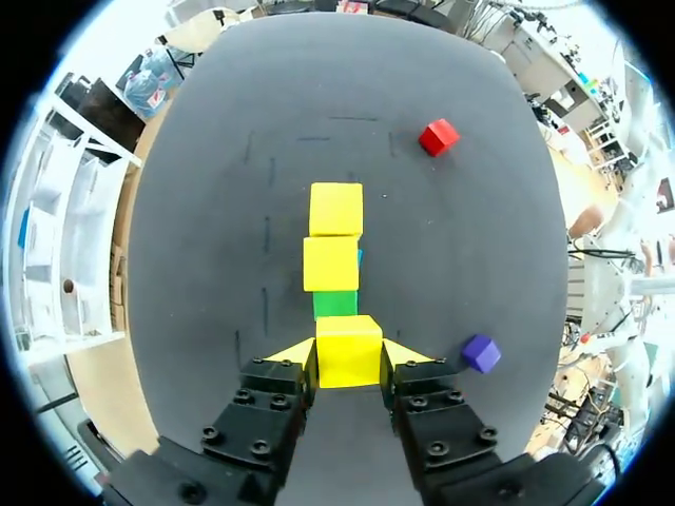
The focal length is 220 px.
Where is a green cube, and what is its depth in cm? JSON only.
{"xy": [329, 303], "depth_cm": 14.8}
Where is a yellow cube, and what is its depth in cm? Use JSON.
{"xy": [335, 202], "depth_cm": 12.5}
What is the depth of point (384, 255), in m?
0.215
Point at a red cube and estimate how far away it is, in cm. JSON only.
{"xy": [439, 136], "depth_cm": 19.9}
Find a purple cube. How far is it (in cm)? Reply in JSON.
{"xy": [481, 352], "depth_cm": 18.6}
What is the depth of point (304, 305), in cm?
20.5
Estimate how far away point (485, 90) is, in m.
0.257
